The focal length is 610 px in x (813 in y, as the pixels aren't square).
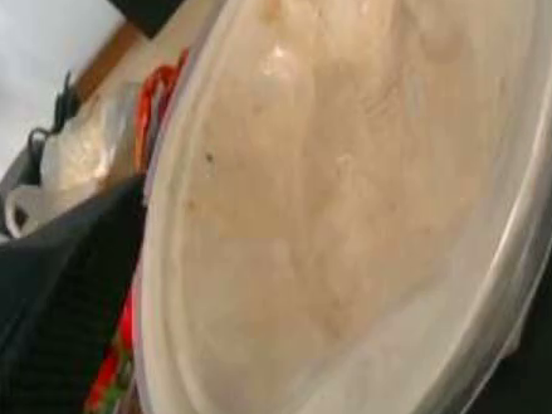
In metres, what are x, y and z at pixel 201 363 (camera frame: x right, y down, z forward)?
(-0.019, 0.030, 0.159)

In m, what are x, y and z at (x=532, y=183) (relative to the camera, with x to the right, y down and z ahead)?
(0.042, -0.003, 0.095)

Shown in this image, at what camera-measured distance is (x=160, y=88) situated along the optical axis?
0.44 metres

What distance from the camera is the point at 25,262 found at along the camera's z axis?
9.3 cm

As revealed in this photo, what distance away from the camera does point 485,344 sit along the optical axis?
9.4cm

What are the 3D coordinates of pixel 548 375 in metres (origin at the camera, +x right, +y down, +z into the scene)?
(0.071, 0.033, 0.152)

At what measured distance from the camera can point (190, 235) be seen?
190 millimetres

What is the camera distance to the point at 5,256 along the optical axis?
94 millimetres

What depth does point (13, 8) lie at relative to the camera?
0.79 meters

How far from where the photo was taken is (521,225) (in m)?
0.09

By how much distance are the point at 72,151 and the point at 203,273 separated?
1.065ft

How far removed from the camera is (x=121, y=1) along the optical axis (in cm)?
68.4

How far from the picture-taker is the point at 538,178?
0.10 meters
